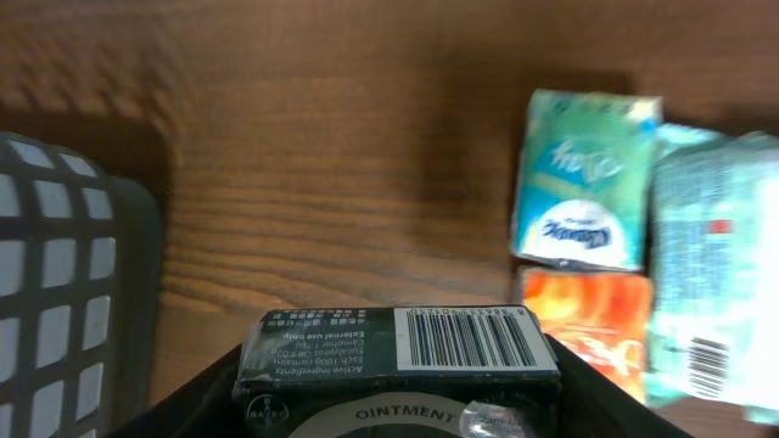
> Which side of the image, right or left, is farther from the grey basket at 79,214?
right
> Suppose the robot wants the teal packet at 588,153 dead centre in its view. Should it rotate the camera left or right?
right
